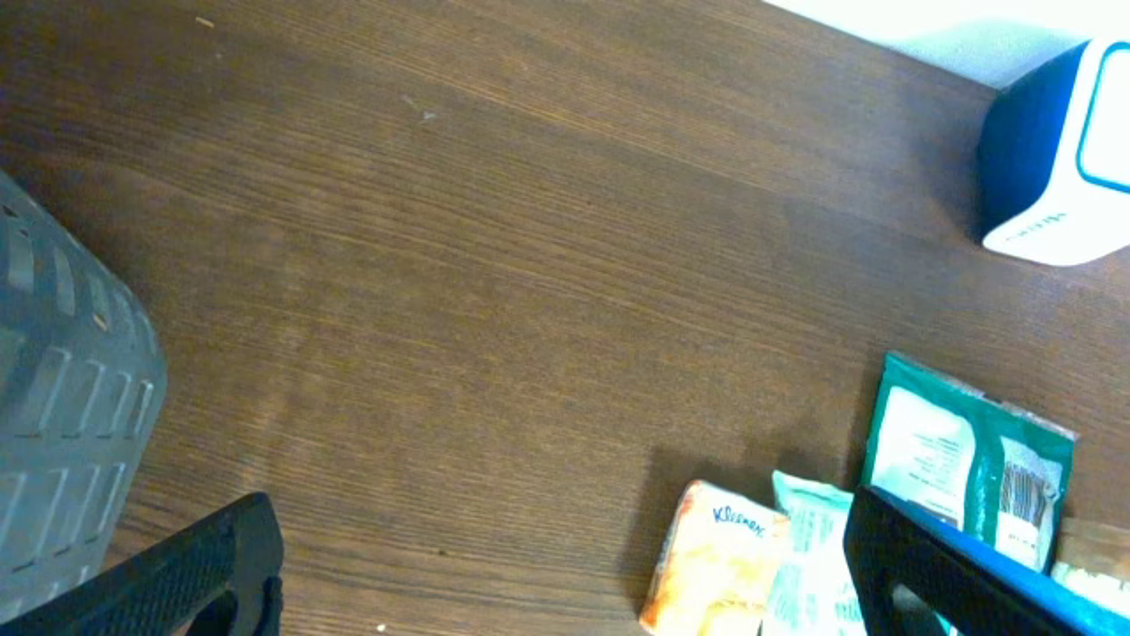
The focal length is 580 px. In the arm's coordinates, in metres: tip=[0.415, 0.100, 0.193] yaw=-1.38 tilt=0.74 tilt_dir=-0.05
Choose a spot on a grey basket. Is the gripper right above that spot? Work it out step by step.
Grey basket: at (83, 373)
Where the gripper would land: (477, 488)
Gap right in the image ≈ -0.135 m
Gap up in the image ≈ 0.037 m
Image right, in the arm's axes = (cos(yaw), sin(yaw)) = (cos(-1.38), sin(-1.38)) = (0.190, -0.982)
Image up, in the arm's axes = (-sin(yaw), cos(yaw)) = (0.982, 0.190)
Move = gap right · image right + gap up · image up = -0.135 · (0.190, -0.982) + 0.037 · (0.982, 0.190) = (0.011, 0.140) m
New position = tip + move = (0.415, 0.100) + (0.011, 0.140) = (0.426, 0.240) m
Length of the move = √(0.011² + 0.140²) = 0.140 m
Lined up (within 0.02 m)? 0.140 ≥ 0.02, so no
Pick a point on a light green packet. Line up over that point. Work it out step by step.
Light green packet: at (966, 456)
Where the gripper would land: (477, 488)
Gap right in the image ≈ 0.291 m
Gap up in the image ≈ 0.019 m
Image right, in the arm's axes = (cos(yaw), sin(yaw)) = (cos(-1.38), sin(-1.38)) = (0.190, -0.982)
Image up, in the arm's axes = (-sin(yaw), cos(yaw)) = (0.982, 0.190)
Move = gap right · image right + gap up · image up = 0.291 · (0.190, -0.982) + 0.019 · (0.982, 0.190) = (0.074, -0.282) m
New position = tip + move = (0.415, 0.100) + (0.074, -0.282) = (0.489, -0.182) m
Length of the move = √(0.074² + (-0.282)²) = 0.292 m
Lined up before moving (within 0.02 m)? 0.292 ≥ 0.02, so no
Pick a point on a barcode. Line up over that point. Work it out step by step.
Barcode: at (1026, 486)
Where the gripper would land: (477, 488)
Gap right in the image ≈ 0.328 m
Gap up in the image ≈ 0.002 m
Image right, in the arm's axes = (cos(yaw), sin(yaw)) = (cos(-1.38), sin(-1.38)) = (0.190, -0.982)
Image up, in the arm's axes = (-sin(yaw), cos(yaw)) = (0.982, 0.190)
Move = gap right · image right + gap up · image up = 0.328 · (0.190, -0.982) + 0.002 · (0.982, 0.190) = (0.064, -0.322) m
New position = tip + move = (0.415, 0.100) + (0.064, -0.322) = (0.479, -0.222) m
Length of the move = √(0.064² + (-0.322)²) = 0.328 m
Lined up before moving (within 0.02 m)? 0.328 ≥ 0.02, so no
